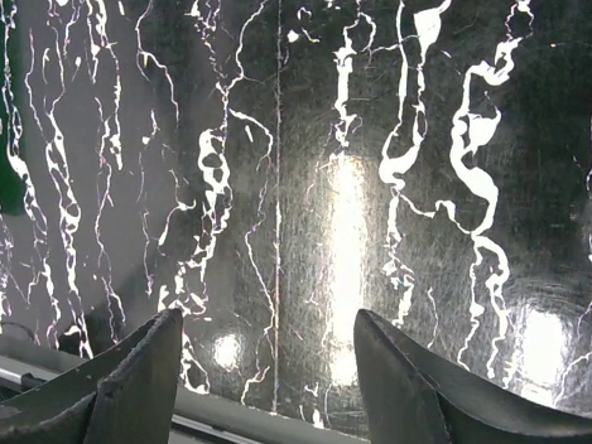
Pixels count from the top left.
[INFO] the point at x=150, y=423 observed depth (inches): 4.3
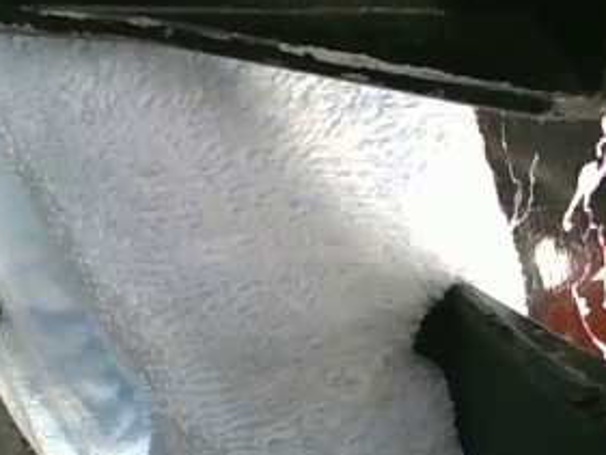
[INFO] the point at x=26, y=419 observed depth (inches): 6.5
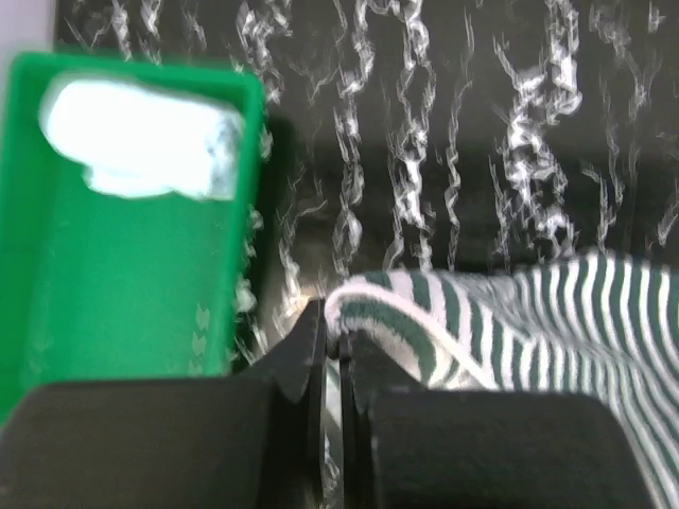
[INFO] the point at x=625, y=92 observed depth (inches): 14.6
